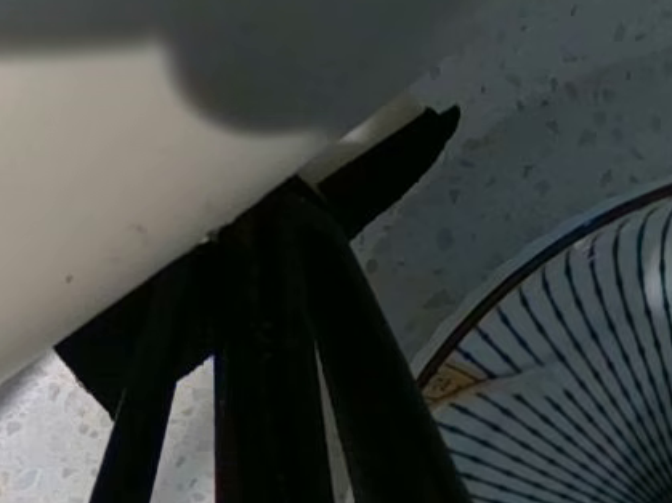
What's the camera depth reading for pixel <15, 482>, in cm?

22.0

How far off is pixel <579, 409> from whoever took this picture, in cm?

22.8

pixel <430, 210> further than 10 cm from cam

Yes

